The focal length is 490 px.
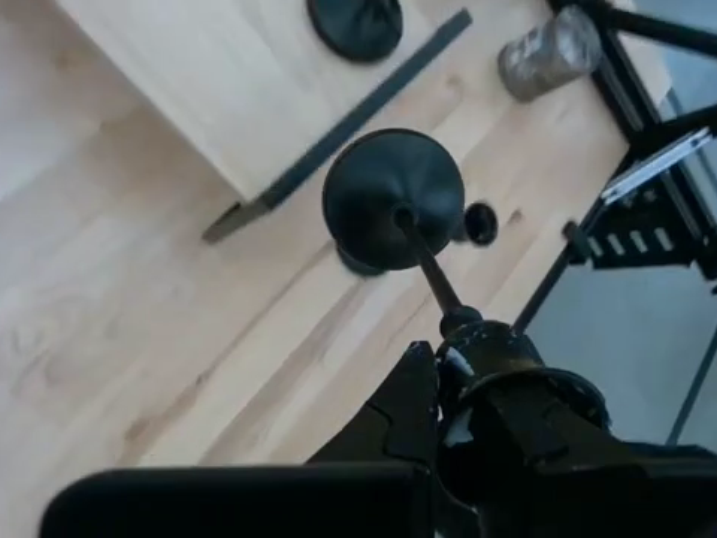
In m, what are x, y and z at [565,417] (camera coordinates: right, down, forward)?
(0.030, 0.021, 0.067)

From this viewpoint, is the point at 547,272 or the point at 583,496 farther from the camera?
the point at 547,272

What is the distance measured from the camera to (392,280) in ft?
1.623

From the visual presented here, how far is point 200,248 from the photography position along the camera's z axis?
410 millimetres

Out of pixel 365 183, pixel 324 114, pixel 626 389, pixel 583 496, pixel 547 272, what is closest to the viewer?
pixel 583 496

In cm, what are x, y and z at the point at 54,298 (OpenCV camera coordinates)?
(-21.7, 2.1, 36.1)

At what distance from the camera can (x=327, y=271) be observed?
462 millimetres

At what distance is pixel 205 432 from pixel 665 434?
2420mm

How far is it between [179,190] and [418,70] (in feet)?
0.718

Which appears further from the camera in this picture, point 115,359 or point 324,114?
point 115,359

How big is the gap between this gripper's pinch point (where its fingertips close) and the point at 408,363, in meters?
0.019

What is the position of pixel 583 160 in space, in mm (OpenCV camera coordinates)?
(310, -149, 646)

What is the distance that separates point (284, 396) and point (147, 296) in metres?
0.143

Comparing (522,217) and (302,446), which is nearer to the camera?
(302,446)

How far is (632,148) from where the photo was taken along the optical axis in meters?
0.698

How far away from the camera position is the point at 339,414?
0.459 metres

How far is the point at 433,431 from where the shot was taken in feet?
0.220

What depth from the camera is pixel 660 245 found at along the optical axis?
77.8 centimetres

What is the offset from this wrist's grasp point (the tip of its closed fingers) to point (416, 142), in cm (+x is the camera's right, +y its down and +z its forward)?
(0.9, -7.8, 11.4)

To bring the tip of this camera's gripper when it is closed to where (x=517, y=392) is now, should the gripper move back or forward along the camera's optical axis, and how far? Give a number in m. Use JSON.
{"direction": "back", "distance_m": 0.032}

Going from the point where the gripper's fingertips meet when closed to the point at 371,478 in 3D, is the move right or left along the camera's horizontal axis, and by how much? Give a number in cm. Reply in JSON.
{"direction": "left", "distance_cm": 1.7}

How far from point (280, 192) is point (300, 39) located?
0.368ft

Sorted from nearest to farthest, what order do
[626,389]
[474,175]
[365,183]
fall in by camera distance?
[365,183], [474,175], [626,389]

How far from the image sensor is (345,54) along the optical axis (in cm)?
31.1

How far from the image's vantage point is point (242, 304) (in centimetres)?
42.4

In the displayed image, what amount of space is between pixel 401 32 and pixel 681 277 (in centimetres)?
251.4

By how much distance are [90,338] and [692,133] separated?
737 millimetres
